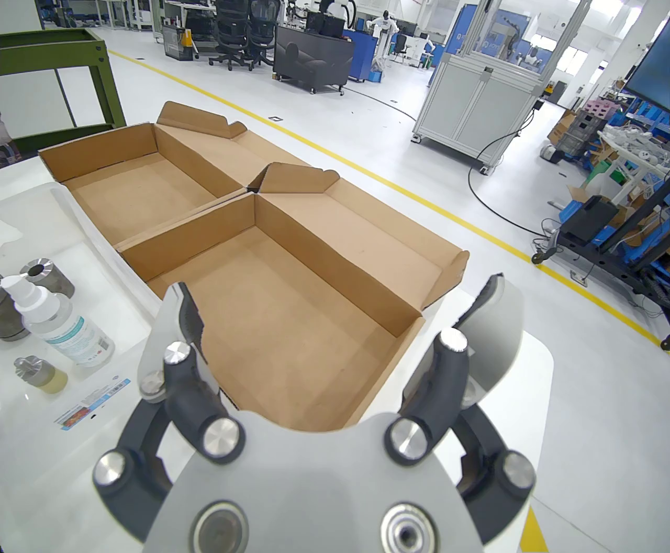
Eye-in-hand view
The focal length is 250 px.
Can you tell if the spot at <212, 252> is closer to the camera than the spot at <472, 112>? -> yes
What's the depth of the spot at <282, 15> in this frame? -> roughly 3.07 m
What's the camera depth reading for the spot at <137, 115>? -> roughly 1.95 m
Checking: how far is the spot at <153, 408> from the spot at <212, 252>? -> roughly 0.36 m
